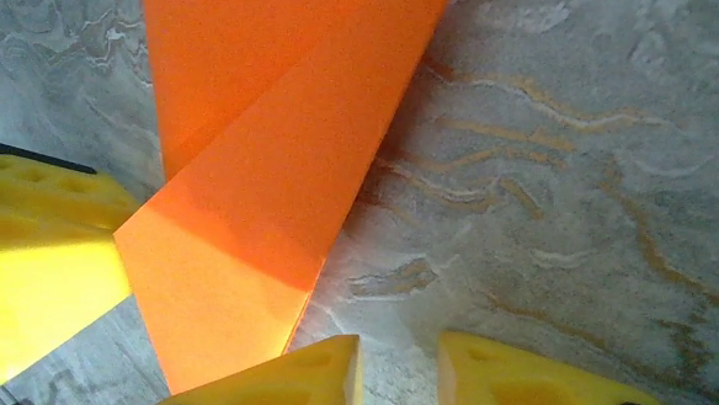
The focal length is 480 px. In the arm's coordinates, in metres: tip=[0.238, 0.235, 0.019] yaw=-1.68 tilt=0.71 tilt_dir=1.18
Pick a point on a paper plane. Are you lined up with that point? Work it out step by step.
Paper plane: pixel (285, 123)
Going straight down, the gripper lands at: (417, 342)
Gap right in the picture ≈ -0.011 m
Gap up in the picture ≈ 0.046 m
Picture right, in the arm's axes = (cos(yaw), sin(yaw)) = (cos(-1.68), sin(-1.68)) = (-0.109, -0.994)
Picture up, in the arm's axes = (-sin(yaw), cos(yaw)) = (0.994, -0.109)
Move = gap right · picture right + gap up · picture up = -0.011 · (-0.109, -0.994) + 0.046 · (0.994, -0.109) = (0.047, 0.006) m
Goal = tip + move = (0.238, 0.235) + (0.047, 0.006) = (0.285, 0.241) m
Distance to move = √(0.047² + 0.006²) = 0.047 m
Lined up (within 0.02 m)? 0.047 ≥ 0.02, so no
